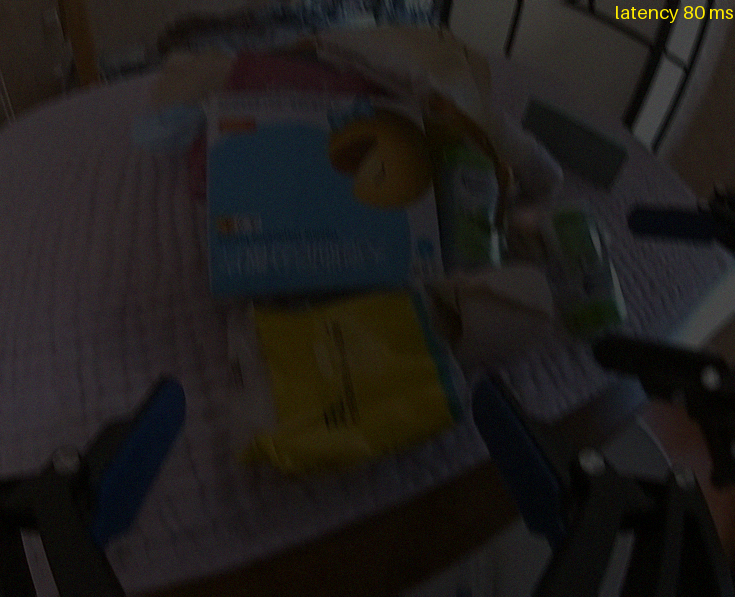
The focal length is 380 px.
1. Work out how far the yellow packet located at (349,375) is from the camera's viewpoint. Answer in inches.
It's 5 inches away.
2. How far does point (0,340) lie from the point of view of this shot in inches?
5 inches, roughly.
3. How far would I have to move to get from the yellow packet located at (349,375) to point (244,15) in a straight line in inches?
I'd say 92 inches.
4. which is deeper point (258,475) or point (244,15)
It's point (244,15).
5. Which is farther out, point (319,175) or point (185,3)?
I think point (185,3).
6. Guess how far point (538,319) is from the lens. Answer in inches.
Close to 6 inches.
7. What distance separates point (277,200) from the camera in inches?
That's 6 inches.
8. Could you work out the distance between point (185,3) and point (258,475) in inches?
The distance is about 106 inches.
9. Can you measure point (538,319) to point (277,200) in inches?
Around 4 inches, point to point.
